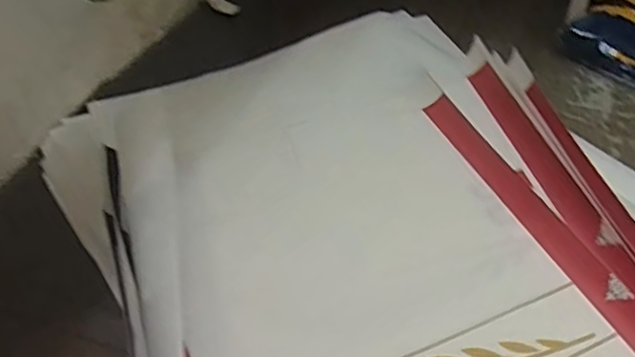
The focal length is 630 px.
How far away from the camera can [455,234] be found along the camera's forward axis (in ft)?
2.718

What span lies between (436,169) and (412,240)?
0.143m

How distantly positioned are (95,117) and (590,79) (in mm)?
842

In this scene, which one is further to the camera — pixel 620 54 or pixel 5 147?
pixel 620 54

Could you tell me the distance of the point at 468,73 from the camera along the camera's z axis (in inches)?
41.33

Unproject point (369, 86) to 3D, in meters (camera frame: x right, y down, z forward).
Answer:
(0.087, -0.152, 1.033)

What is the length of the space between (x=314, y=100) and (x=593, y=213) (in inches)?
17.75

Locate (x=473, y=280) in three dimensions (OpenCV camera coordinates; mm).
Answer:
(197, 128, 774)

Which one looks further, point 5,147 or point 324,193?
point 5,147

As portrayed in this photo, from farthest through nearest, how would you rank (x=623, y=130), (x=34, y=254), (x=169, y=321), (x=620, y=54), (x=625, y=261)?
(x=620, y=54), (x=623, y=130), (x=34, y=254), (x=625, y=261), (x=169, y=321)

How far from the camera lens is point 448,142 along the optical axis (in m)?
0.948

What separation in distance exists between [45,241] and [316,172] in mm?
374

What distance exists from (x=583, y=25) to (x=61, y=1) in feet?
2.868

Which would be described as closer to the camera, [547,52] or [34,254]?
[34,254]

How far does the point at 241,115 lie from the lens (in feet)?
3.240

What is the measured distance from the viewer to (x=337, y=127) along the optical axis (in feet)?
3.118

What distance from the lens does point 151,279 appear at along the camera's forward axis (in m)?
0.682

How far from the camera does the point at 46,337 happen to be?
2.565ft

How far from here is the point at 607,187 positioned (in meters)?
0.839

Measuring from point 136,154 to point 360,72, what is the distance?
40.9cm

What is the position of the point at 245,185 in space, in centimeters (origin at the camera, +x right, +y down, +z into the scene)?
(-9.5, 1.0, 85.7)

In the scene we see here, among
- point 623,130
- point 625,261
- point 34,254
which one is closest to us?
point 625,261

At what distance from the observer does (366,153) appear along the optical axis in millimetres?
918
